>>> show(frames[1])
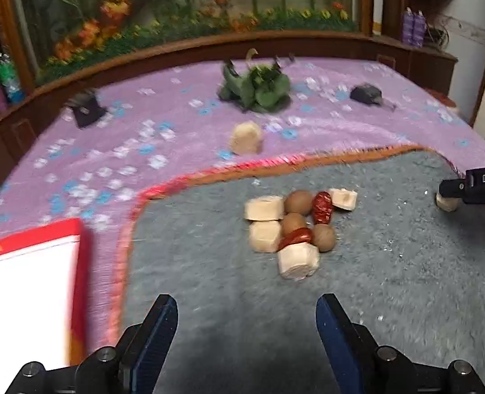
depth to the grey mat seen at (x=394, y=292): 18 centimetres
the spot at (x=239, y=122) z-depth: 40 centimetres
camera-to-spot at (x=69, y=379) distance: 6 centimetres
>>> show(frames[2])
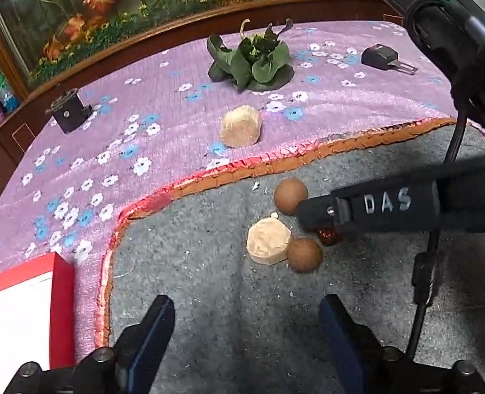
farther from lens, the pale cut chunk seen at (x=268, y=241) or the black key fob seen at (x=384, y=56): The black key fob
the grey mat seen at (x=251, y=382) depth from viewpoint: 13 centimetres
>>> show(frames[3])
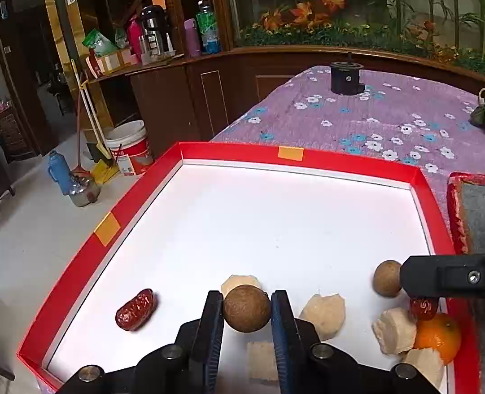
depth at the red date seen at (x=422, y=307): 10 centimetres
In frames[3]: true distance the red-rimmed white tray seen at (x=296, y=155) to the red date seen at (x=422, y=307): 20 centimetres
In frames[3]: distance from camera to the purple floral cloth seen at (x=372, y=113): 42 centimetres
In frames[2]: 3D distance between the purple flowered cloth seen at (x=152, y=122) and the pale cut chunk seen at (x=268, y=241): 26 centimetres
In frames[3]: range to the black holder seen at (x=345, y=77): 48 centimetres
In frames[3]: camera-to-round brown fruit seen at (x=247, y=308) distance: 11 centimetres
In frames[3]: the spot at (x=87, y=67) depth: 156 centimetres
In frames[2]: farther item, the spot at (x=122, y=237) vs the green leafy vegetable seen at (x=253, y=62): The green leafy vegetable seen at (x=253, y=62)
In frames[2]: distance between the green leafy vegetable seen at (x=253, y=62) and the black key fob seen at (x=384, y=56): 19 centimetres
